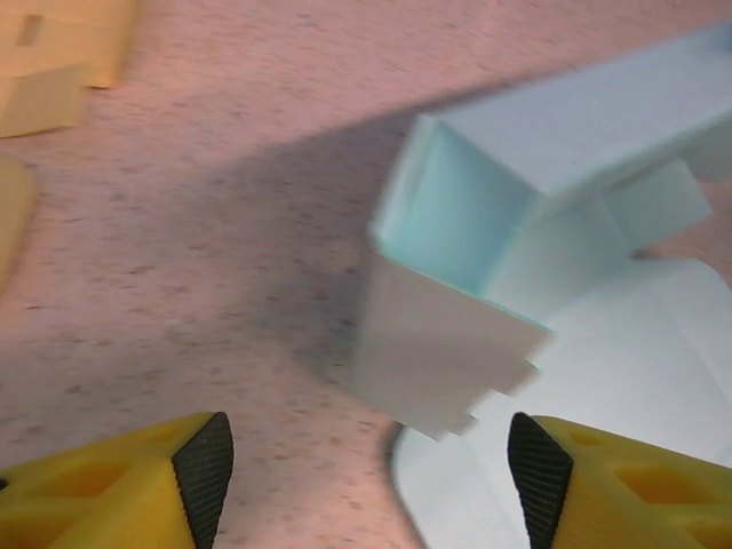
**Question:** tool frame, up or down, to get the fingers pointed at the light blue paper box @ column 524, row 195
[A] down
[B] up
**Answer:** [B] up

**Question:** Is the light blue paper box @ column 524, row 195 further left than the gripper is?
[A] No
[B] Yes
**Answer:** [A] No

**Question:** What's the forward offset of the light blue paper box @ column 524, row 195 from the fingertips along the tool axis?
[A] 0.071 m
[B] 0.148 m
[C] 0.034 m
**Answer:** [C] 0.034 m

